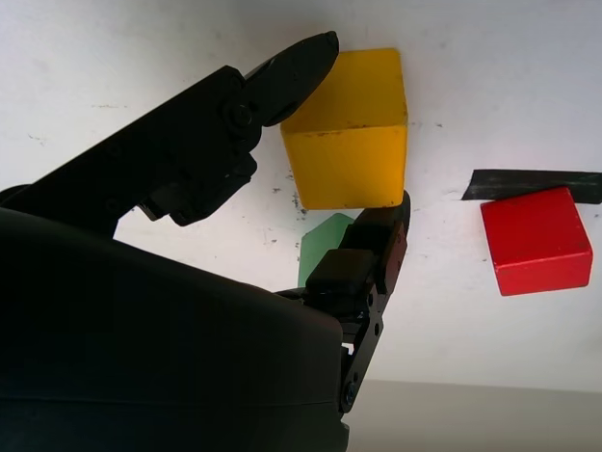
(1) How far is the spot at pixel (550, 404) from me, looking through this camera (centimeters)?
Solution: Looks like 75.4 cm.
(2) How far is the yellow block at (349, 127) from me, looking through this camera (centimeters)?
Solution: Looks like 13.6 cm.
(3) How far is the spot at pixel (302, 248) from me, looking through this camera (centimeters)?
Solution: Looks like 28.4 cm.
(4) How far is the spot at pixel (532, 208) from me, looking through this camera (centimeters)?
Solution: Looks like 22.0 cm.
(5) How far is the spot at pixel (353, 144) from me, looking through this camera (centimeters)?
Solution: Looks like 14.1 cm.
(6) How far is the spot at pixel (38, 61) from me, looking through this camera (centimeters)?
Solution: Looks like 18.0 cm.
